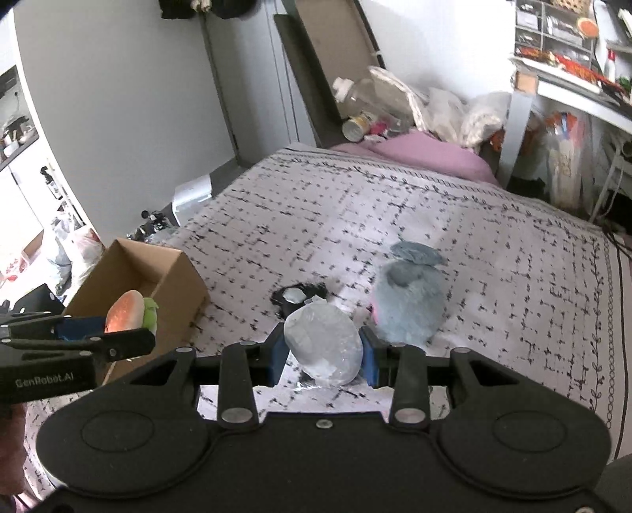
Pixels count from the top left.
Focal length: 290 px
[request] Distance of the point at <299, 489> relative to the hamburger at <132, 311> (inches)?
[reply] roughly 7.3 inches
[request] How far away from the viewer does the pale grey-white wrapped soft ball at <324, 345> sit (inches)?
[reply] roughly 4.8 inches
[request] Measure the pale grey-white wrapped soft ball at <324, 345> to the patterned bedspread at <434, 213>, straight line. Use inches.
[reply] roughly 15.3 inches
